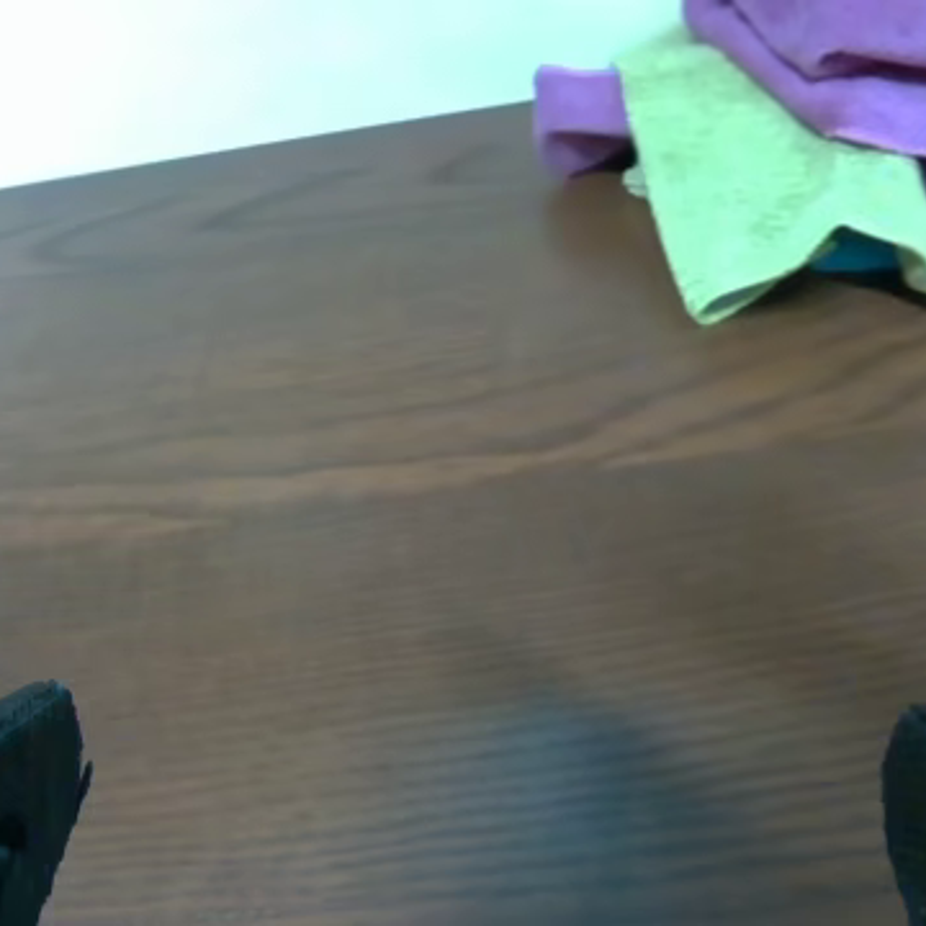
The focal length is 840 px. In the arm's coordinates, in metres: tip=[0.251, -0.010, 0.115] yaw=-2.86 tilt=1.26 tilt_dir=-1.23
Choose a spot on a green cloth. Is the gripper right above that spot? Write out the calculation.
Green cloth: pixel (757, 183)
Spot straight below the gripper: below the image
Error right in the image: about 0.105 m
Error up in the image: about 0.298 m
Image right, in the arm's axes = (cos(yaw), sin(yaw)) = (cos(-2.86), sin(-2.86)) = (-0.961, -0.278)
Image up, in the arm's axes = (-sin(yaw), cos(yaw)) = (0.278, -0.961)
Move = error right * image right + error up * image up = 0.105 * (-0.961, -0.278) + 0.298 * (0.278, -0.961) = (-0.018, -0.316) m
New position = tip + move = (0.251, -0.010) + (-0.018, -0.316) = (0.233, -0.326) m
Distance to move = sqrt((-0.018)^2 + (-0.316)^2) = 0.317 m
Lined up (within 0.02 m)? 0.317 >= 0.02, so no
